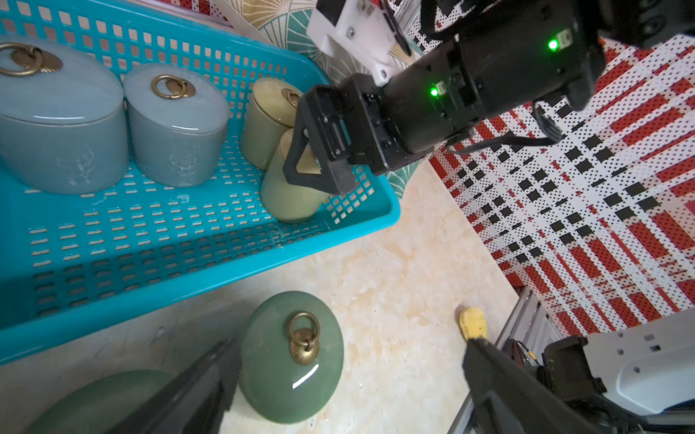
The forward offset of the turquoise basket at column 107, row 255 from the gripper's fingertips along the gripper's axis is 109 millimeters.
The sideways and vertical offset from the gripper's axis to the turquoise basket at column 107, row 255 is 209 millimeters left and 36 millimeters down.
